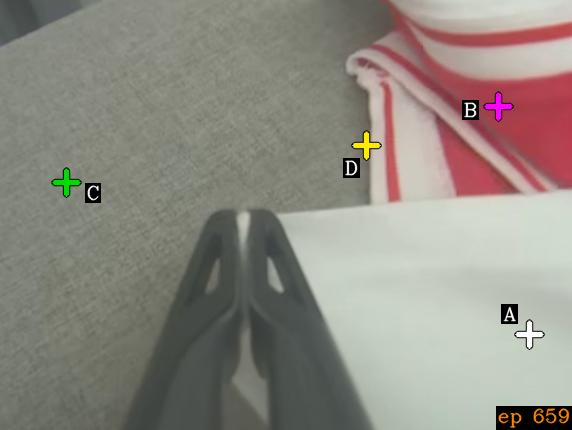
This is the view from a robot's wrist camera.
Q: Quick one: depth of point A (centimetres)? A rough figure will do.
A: 12 centimeters.
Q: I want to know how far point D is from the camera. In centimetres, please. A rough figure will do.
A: 15 centimeters.
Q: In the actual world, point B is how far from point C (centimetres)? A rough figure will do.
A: 12 centimeters.
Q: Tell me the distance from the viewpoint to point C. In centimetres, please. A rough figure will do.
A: 13 centimeters.
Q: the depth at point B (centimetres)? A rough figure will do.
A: 14 centimeters.
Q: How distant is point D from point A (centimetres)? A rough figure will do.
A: 6 centimeters.
